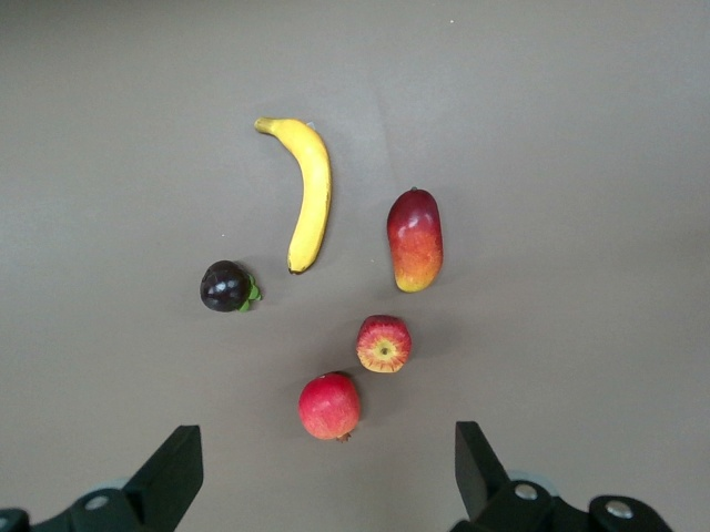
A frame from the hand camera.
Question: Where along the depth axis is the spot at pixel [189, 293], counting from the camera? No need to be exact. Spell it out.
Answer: Fifty-six centimetres.

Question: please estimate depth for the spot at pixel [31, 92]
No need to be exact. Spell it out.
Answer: Fifty-three centimetres.

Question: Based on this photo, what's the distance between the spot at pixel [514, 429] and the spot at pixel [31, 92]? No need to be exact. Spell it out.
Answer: Seventy-five centimetres.

